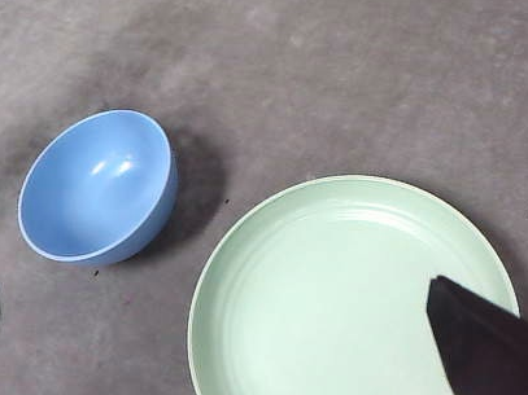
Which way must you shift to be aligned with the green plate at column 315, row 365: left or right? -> Right, that's it.
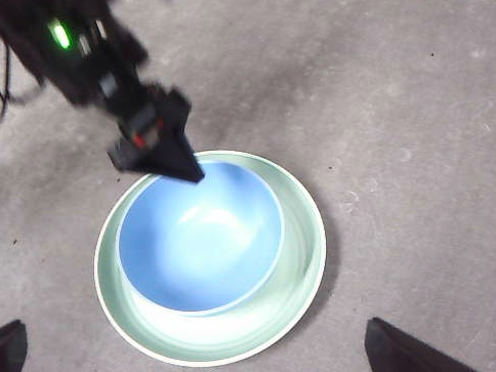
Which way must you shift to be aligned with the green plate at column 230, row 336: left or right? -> Right, that's it.
